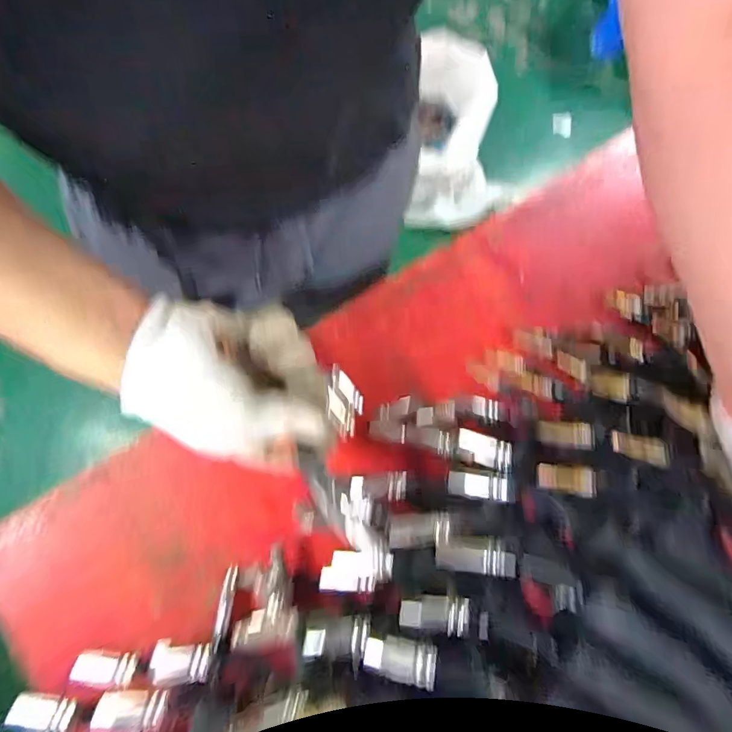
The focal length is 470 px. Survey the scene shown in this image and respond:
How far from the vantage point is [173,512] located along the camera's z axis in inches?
18.86

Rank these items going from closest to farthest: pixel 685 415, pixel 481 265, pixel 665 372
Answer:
pixel 685 415, pixel 665 372, pixel 481 265

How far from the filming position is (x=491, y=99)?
53.78 inches

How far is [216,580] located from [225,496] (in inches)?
3.12

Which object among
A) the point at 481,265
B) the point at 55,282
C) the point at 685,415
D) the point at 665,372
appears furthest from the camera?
the point at 481,265

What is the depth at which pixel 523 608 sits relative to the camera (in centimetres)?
39.6

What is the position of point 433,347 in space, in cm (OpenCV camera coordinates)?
(8.1, -2.2, 55.9)

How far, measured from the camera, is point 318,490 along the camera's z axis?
484mm

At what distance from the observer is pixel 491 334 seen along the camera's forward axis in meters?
0.562

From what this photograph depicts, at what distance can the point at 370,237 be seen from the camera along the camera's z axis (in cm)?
56.7

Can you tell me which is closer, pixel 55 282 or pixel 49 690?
pixel 55 282

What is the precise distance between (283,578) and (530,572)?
0.227 m

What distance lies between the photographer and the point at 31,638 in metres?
0.434

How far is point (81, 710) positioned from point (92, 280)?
38.9cm

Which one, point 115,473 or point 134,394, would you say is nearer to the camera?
point 134,394

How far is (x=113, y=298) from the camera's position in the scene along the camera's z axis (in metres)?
0.287

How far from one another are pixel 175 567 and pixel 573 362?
1.490ft

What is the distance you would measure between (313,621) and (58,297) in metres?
0.306

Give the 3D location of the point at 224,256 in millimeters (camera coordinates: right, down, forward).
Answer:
(-144, -111, 473)

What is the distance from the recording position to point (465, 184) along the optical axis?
1.448m

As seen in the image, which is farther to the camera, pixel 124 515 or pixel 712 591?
pixel 124 515

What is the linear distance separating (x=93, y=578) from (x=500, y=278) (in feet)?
1.848

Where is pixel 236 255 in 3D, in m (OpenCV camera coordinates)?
(-0.132, -0.112, 0.475)
